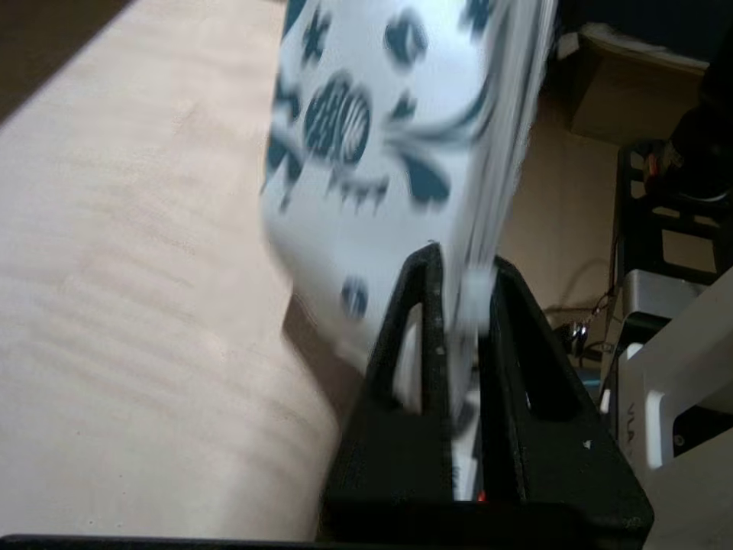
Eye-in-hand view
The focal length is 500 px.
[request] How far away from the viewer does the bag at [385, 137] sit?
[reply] 12.8cm, roughly.
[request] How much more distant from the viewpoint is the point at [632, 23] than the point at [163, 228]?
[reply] 85.8cm farther.
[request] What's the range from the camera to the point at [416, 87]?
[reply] That's 12.3cm.
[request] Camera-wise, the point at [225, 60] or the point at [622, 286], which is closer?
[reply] Closer: the point at [225, 60]
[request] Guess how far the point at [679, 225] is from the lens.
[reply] Somewhere near 52.5cm.
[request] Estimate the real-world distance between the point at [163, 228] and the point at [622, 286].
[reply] Best guess: 42.6cm.
